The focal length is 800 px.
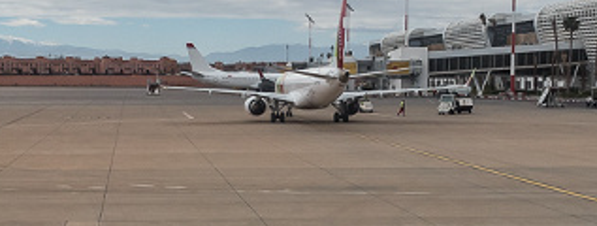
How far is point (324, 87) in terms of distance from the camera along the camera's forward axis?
43.5 m

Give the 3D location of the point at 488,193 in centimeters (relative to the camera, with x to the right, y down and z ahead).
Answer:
(439, 186, 1913)

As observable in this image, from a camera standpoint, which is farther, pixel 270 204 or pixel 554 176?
pixel 554 176

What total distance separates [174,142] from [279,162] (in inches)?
356

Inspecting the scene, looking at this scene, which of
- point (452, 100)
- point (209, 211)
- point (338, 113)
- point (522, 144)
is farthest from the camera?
point (452, 100)

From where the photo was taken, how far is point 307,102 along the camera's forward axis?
146 feet

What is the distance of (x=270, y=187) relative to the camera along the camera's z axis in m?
19.5

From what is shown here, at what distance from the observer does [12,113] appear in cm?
5596

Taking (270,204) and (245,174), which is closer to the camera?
(270,204)

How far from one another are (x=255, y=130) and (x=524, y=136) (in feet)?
41.6

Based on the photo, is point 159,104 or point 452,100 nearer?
point 452,100

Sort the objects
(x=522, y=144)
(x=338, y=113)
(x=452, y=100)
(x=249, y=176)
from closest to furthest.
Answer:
(x=249, y=176) → (x=522, y=144) → (x=338, y=113) → (x=452, y=100)

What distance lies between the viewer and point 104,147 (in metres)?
29.9

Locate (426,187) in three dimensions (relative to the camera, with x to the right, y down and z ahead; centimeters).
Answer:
(310, 182, 2000)

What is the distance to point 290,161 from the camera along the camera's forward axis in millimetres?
25733

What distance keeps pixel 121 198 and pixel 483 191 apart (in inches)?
333

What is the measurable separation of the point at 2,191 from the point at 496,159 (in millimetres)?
16172

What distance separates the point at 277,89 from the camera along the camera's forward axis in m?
47.8

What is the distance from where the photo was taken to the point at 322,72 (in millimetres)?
43145

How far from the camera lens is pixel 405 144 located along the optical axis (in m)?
33.1

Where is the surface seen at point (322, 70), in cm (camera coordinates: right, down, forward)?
(128, -230, 4374)

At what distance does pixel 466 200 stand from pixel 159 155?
495 inches

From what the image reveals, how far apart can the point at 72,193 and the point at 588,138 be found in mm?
25978
